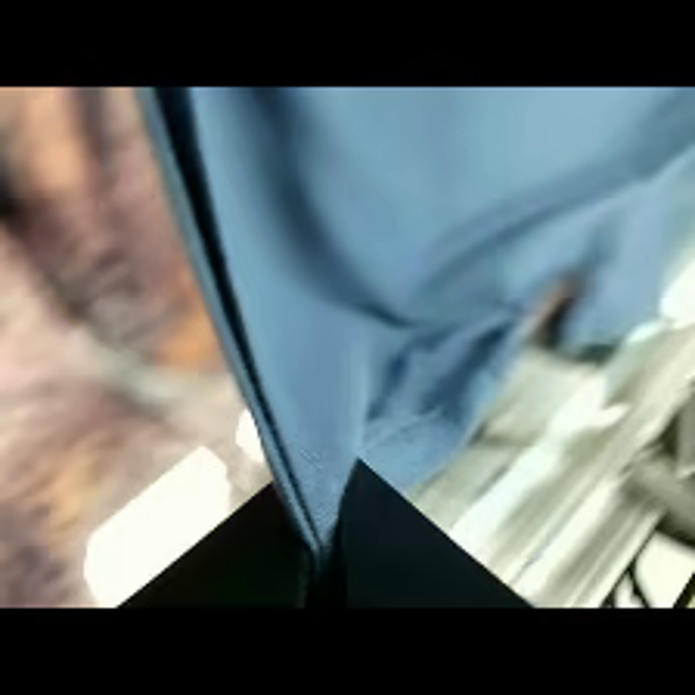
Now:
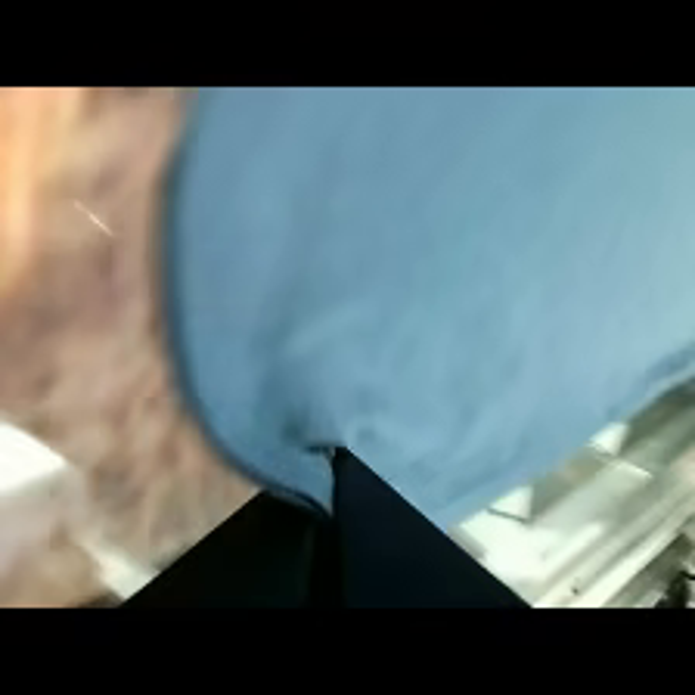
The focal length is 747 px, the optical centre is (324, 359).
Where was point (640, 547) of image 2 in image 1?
[584, 508]
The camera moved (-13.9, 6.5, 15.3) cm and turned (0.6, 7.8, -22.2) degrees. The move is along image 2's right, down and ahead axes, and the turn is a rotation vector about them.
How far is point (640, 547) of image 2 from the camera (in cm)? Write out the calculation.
In image 1: (584, 508)
Lens distortion: small
With the camera's turn undone = (584, 508) rotated by (-0.6, -7.8, 22.2) degrees = (404, 577)
Shift in x = 404 - 640 = -236 px
Pixels from centre = 404 - 324 = 80 px
Depth = (focal length * move right - pixels from centre * move ahead) / shift = (747 * (-13.9) - 80 * 15.3) / (-236) = (-10383.3 - 1224) / (-236) = -11607.3 / (-236) = 49.2 cm
